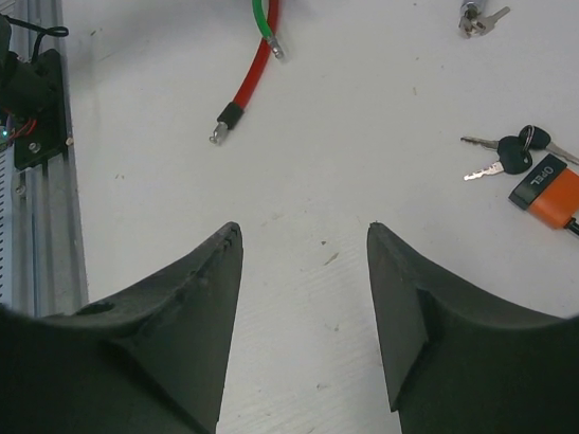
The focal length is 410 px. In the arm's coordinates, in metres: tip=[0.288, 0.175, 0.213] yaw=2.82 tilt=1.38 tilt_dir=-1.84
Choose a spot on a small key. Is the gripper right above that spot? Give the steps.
Small key: pixel (485, 23)
Spot straight below the gripper: (375, 321)
Error right in the image ≈ 0.132 m
Error up in the image ≈ 0.280 m
Image right, in the arm's axes = (cos(yaw), sin(yaw)) = (cos(2.82), sin(2.82)) = (-0.949, 0.316)
Image up, in the arm's axes = (-sin(yaw), cos(yaw)) = (-0.316, -0.949)
Move = error right × image right + error up × image up = 0.132 × (-0.949, 0.316) + 0.280 × (-0.316, -0.949) = (-0.214, -0.224) m
Goal = tip + move = (0.288, 0.175) + (-0.214, -0.224) = (0.074, -0.049) m
Distance to move = √((-0.214)² + (-0.224)²) = 0.310 m
Lined up (within 0.02 m)? 0.310 ≥ 0.02, so no
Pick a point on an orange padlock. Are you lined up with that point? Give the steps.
Orange padlock: pixel (552, 193)
Spot straight below the gripper: (375, 321)
Error right in the image ≈ 0.139 m
Error up in the image ≈ 0.081 m
Image right, in the arm's axes = (cos(yaw), sin(yaw)) = (cos(2.82), sin(2.82)) = (-0.949, 0.316)
Image up, in the arm's axes = (-sin(yaw), cos(yaw)) = (-0.316, -0.949)
Move = error right × image right + error up × image up = 0.139 × (-0.949, 0.316) + 0.081 × (-0.316, -0.949) = (-0.158, -0.033) m
Goal = tip + move = (0.288, 0.175) + (-0.158, -0.033) = (0.130, 0.142) m
Distance to move = √((-0.158)² + (-0.033)²) = 0.161 m
Lined up (within 0.02 m)? 0.161 ≥ 0.02, so no
